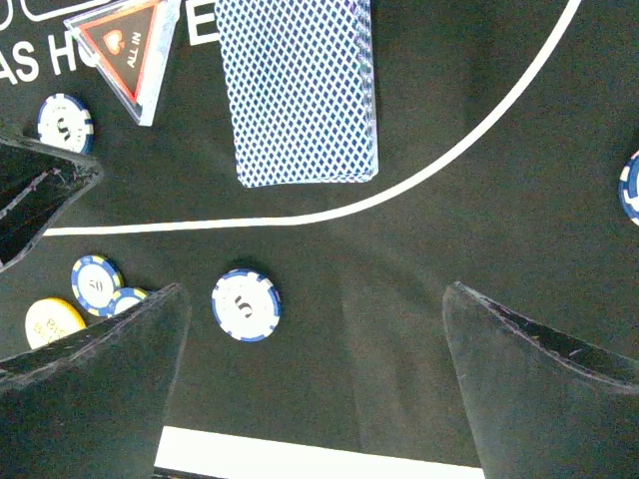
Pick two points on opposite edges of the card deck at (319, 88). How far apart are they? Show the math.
Physical span ≈ 6.8 cm
Edges: (227, 94), (373, 86)
Span in pixels = √((373 − 227)² + (94 − 86)²) = 146 px
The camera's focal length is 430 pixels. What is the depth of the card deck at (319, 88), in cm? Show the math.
Distance = focal length × physical span ÷ span in pixels = 430 × 6.8 ÷ 146 = 20.0 cm
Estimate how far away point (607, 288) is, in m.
0.182
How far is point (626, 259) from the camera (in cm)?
17.8
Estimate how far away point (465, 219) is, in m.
0.195
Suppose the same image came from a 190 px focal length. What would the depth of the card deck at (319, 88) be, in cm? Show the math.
Distance = focal length × physical span ÷ span in pixels = 190 × 6.8 ÷ 146 = 8.8 cm
